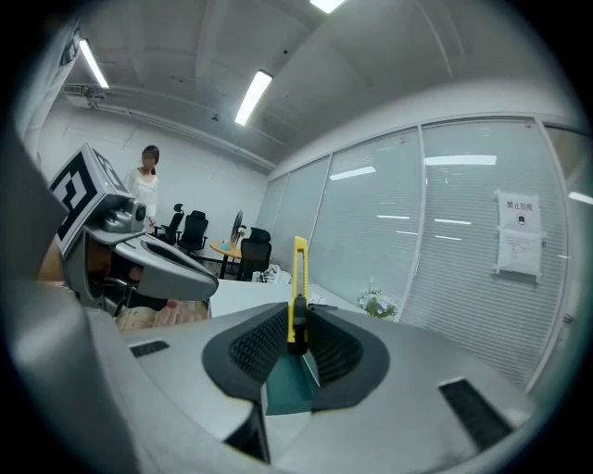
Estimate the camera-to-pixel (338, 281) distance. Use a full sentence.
From the viewpoint of this photo, pixel (338, 281) is 1.24 metres away.
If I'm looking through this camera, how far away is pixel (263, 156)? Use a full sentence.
Seen from the camera, pixel (263, 156) lies at a depth of 3.32 metres.
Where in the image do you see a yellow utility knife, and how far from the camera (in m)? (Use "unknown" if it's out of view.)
(300, 291), 0.12 metres
